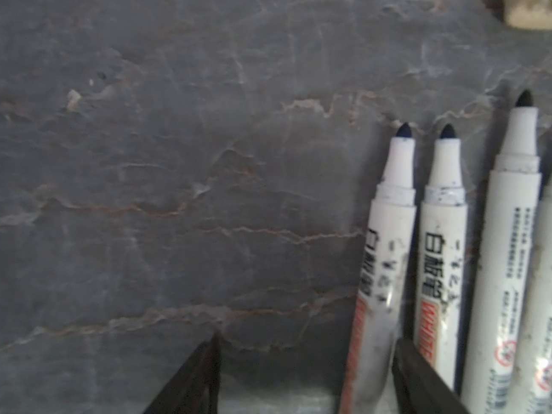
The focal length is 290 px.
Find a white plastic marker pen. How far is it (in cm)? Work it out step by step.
Location: (391, 219)
Edge pixels: (359, 287), (401, 294)
Span in the image = sqrt((401 - 359)^2 + (294 - 287)^2) = 43 px
Actual span ≈ 1.4 cm
Distance = focal length * actual span / span in the image = 290 * 1.4 / 43 = 9.4 cm
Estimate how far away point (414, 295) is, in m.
0.104
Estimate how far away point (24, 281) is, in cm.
9.1
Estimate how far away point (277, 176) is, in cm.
9.4
